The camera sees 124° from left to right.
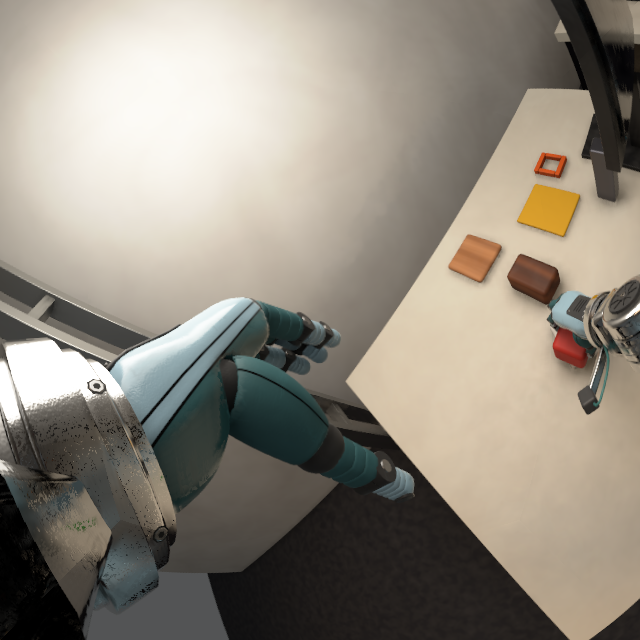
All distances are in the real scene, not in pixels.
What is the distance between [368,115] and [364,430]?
0.956 meters

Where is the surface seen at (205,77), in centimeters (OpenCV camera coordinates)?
(-27.0, -57.1, 49.4)

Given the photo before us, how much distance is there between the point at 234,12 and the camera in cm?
42.2

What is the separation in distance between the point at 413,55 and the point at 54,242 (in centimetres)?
116.1

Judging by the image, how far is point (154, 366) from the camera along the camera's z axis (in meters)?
0.062

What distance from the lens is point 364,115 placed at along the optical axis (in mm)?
692

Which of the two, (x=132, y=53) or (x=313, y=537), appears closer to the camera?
(x=132, y=53)

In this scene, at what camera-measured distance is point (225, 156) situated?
611 millimetres

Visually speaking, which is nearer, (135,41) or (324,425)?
(324,425)

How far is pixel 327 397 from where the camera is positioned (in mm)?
966

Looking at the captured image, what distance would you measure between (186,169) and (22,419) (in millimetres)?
724

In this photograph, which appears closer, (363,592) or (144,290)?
(144,290)

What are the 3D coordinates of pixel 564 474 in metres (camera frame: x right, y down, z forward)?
(0.376, 0.237, 0.299)

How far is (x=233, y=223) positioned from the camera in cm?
69.6

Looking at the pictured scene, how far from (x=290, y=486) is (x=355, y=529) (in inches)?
16.79

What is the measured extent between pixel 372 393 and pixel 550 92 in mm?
1040

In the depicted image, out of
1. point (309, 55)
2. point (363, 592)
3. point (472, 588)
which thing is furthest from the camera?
point (363, 592)

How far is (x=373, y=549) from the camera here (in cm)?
113.9

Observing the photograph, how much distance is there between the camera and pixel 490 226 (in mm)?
575

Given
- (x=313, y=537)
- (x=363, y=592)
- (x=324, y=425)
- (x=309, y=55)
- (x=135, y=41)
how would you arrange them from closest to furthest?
1. (x=324, y=425)
2. (x=135, y=41)
3. (x=309, y=55)
4. (x=363, y=592)
5. (x=313, y=537)

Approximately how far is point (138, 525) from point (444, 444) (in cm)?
55.8

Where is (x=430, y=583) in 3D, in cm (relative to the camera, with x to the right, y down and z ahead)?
(48.1, 114.7, 85.8)

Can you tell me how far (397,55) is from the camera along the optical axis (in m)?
0.626
